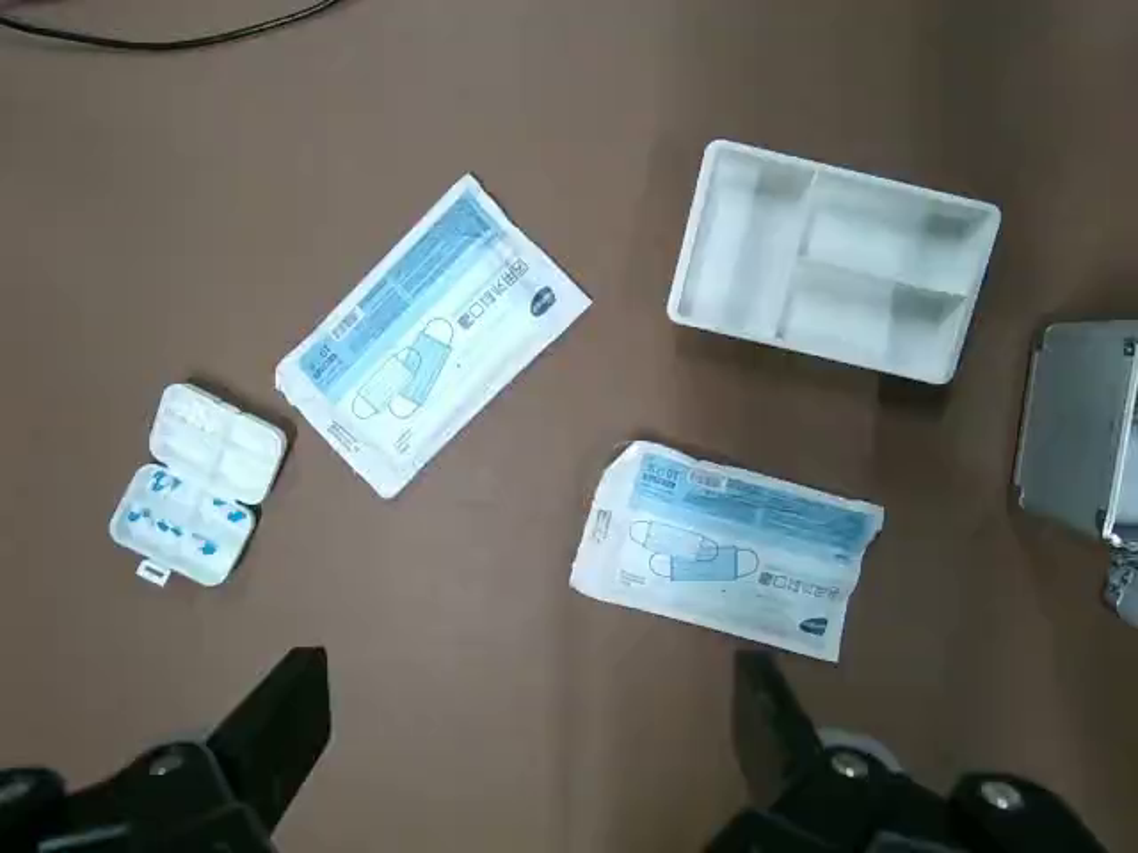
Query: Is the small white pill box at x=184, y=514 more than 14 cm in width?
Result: No
